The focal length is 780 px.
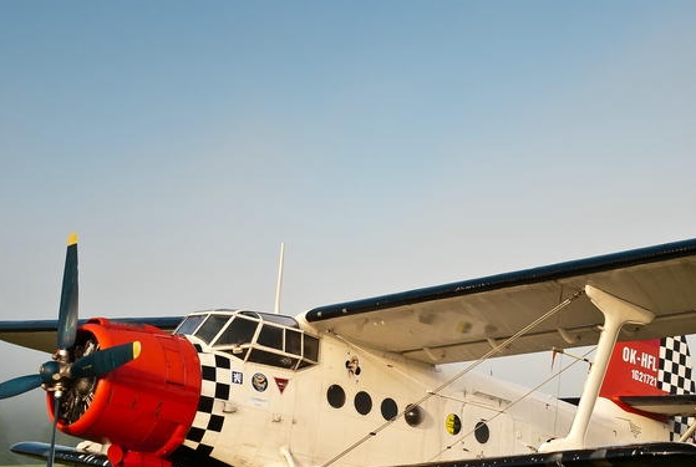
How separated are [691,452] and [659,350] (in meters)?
8.24

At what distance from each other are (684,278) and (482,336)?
2.92 m

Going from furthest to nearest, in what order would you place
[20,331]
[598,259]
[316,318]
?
[20,331] → [316,318] → [598,259]

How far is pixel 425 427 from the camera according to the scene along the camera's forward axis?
10.2 m

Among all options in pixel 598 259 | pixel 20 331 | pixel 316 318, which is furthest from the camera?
pixel 20 331

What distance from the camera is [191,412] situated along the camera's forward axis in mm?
8379

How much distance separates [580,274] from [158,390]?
4.62m

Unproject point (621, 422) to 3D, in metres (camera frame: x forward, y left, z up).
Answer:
(13.11, -4.78, -3.31)

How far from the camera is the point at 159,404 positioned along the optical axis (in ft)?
26.8

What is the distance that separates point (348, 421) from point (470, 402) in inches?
86.1

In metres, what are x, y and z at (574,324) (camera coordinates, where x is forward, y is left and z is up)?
(9.75, -2.90, -1.17)

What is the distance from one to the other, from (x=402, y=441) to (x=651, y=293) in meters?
3.66

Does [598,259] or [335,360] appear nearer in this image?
[598,259]

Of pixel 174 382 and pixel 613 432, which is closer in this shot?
pixel 174 382

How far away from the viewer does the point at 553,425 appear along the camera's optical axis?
12049 mm

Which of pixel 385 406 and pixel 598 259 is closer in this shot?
pixel 598 259

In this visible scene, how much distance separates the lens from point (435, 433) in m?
10.3

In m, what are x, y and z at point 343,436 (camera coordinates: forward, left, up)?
(9.42, 0.06, -2.49)

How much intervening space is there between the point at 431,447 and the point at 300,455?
205 cm

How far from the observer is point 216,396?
28.1 ft

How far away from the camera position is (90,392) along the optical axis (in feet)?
26.6

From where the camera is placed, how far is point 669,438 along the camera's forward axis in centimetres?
1399

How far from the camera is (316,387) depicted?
9387 millimetres
